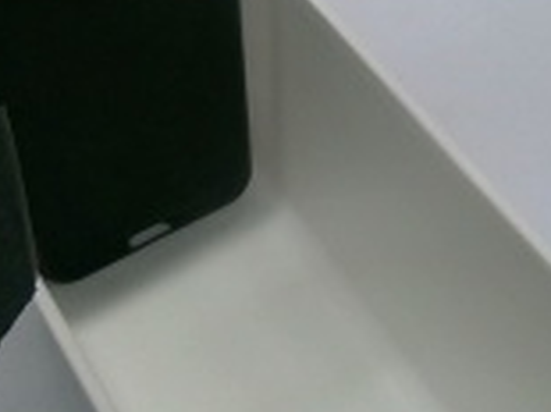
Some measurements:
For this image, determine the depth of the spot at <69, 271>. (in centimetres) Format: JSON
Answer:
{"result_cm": 25.5}
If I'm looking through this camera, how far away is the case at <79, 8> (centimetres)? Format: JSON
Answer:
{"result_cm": 19.6}
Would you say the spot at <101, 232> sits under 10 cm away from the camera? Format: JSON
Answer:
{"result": false}
